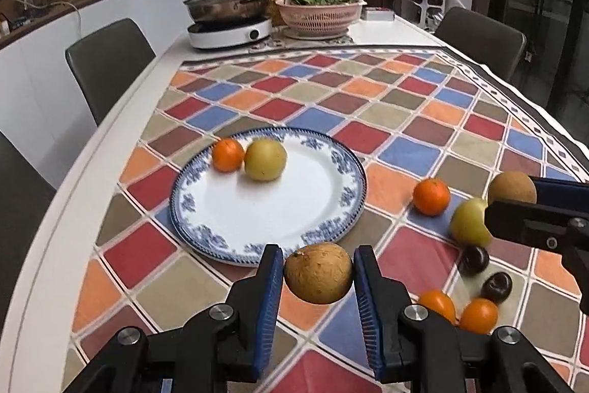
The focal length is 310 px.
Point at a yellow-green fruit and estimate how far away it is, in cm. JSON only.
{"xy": [266, 156], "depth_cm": 33.2}
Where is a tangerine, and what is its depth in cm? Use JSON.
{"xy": [480, 314], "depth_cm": 19.7}
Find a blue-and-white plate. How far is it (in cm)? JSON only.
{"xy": [226, 216], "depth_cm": 31.2}
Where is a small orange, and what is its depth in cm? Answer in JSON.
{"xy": [429, 198], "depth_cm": 29.8}
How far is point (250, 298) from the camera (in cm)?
8.9
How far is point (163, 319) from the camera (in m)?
0.22
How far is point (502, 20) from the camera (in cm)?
155.5
